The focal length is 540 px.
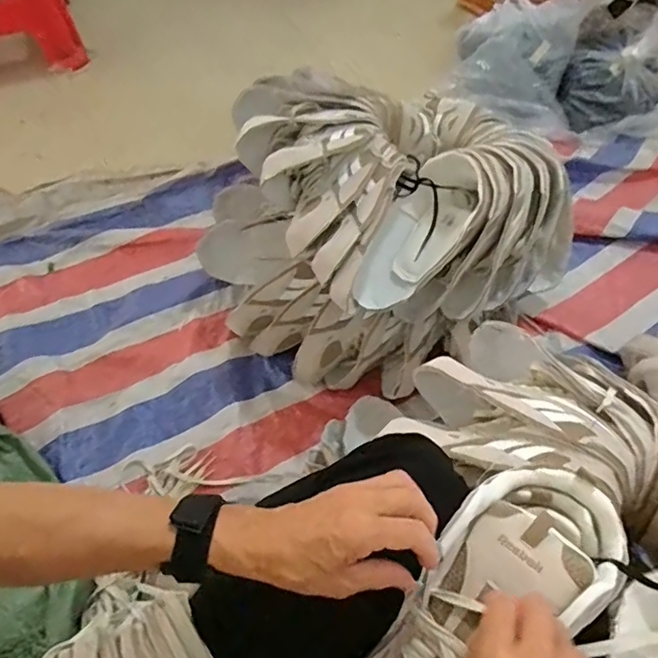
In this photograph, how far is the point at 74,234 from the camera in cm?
98.9

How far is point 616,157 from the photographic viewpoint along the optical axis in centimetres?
116.1

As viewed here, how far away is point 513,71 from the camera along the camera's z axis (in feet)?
3.66

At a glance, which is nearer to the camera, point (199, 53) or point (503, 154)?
point (503, 154)

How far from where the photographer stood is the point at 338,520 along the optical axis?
34.3 cm

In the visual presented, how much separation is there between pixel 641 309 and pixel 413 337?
45.4 centimetres

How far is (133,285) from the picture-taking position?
3.188ft

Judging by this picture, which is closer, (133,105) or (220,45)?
(133,105)

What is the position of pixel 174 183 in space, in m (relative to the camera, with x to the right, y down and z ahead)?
(-0.299, -0.281, 1.050)

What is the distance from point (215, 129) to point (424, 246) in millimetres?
988

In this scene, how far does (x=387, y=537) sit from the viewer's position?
13.46 inches

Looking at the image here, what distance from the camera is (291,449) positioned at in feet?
2.67

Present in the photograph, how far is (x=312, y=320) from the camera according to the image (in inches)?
32.23

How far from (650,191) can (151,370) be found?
1016mm

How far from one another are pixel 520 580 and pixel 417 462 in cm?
13.2

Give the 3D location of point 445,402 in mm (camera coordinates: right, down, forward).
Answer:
(139, 88, 647)

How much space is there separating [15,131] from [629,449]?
1325 mm

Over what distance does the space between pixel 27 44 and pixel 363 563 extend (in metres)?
1.41

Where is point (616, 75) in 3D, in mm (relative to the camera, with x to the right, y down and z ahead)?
(611, -537, 1155)

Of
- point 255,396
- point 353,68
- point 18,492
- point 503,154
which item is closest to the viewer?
point 18,492

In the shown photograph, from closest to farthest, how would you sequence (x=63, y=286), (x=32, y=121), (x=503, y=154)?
(x=503, y=154) < (x=63, y=286) < (x=32, y=121)

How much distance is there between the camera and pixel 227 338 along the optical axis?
3.030 ft

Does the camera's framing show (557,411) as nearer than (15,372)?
Yes
